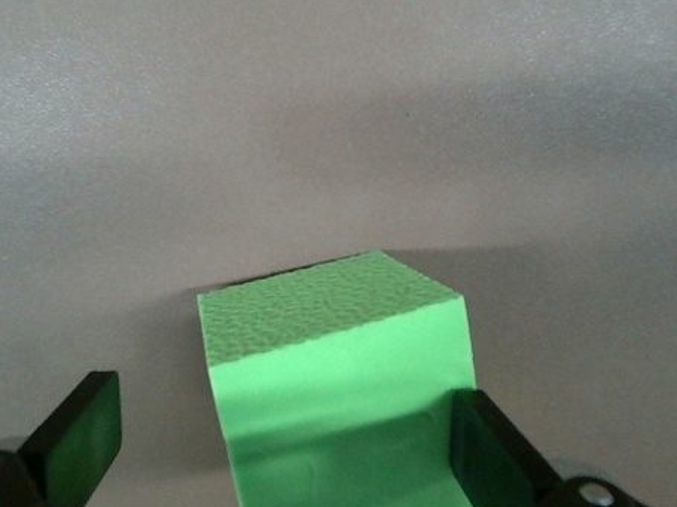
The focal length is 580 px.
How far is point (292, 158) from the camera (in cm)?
18.5
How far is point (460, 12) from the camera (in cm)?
18.2
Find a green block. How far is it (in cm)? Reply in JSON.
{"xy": [339, 360], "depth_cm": 13.1}
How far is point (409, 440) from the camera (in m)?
0.137
